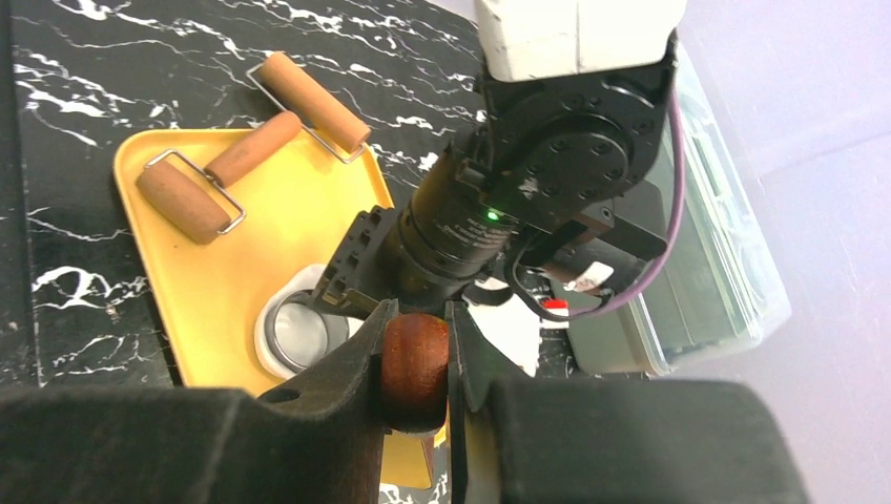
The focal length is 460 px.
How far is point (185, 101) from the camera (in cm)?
36.2
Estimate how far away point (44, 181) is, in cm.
28.6
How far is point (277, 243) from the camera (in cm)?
37.3
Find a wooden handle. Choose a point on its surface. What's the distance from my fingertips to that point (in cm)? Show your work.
Where the fingertips would meet: pixel (422, 310), depth ~ 14.9 cm
Wooden handle: pixel (289, 81), depth ~ 39.7 cm
Ahead = object depth - fingertip depth = 39.7 - 14.9 = 24.8 cm
Right of the fingertips ~ -13.0 cm
Down from the fingertips ~ -17.1 cm
Straight-line distance = sqrt(ahead**2 + right**2 + down**2) = sqrt(24.8**2 + (-13.0)**2 + (-17.1)**2) = 32.8 cm
